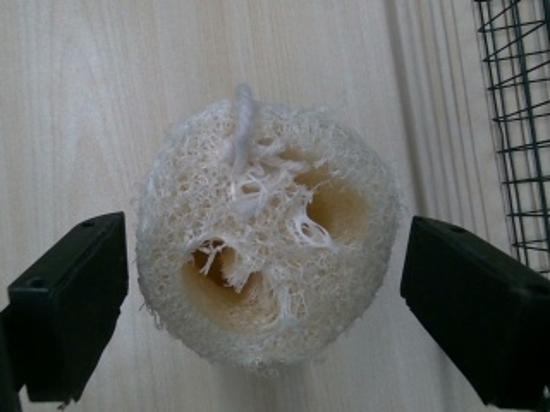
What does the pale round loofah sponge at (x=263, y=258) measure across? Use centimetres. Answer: 5.8cm
